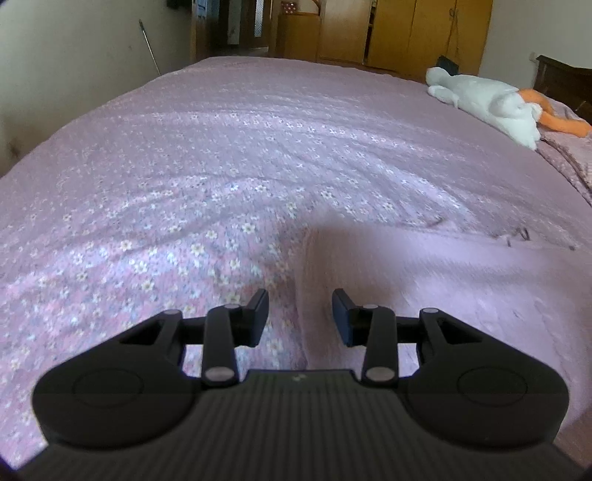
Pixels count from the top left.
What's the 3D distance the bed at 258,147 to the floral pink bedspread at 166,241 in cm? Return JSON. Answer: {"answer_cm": 19.6}
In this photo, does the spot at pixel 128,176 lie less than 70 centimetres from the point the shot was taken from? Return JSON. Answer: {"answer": true}
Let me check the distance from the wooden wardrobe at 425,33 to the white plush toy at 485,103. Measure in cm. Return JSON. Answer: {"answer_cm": 176.4}
